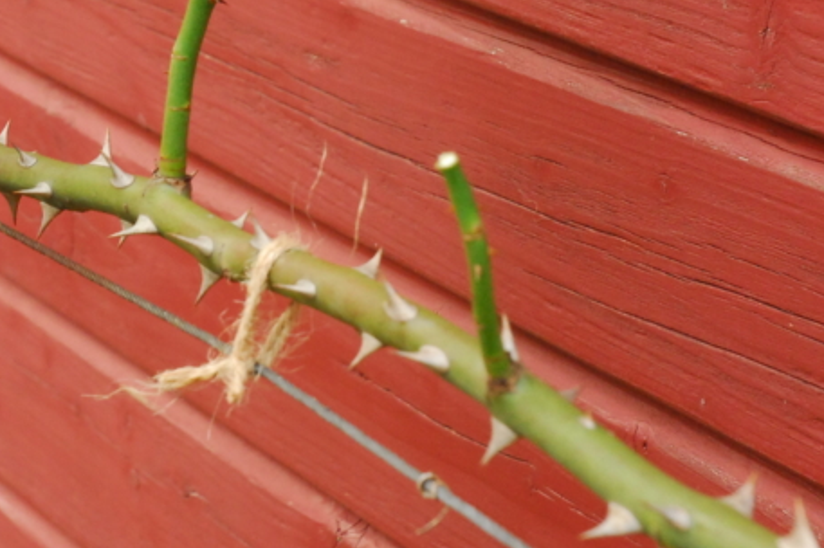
> In this picture, how far from the camera is the natural twine tie at pixel <244, 339>, in cm? Roughly is fine.
41
